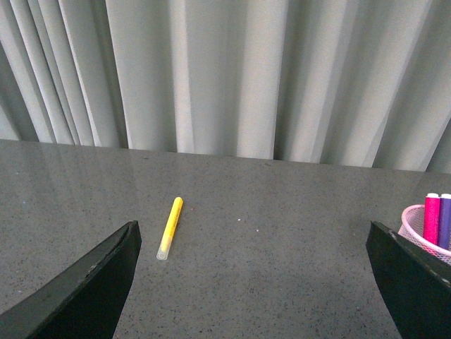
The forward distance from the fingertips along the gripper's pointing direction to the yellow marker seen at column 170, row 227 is 26.7 centimetres.
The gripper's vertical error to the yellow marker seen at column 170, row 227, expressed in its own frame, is 22.8 centimetres down.
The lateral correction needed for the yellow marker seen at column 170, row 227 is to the left.
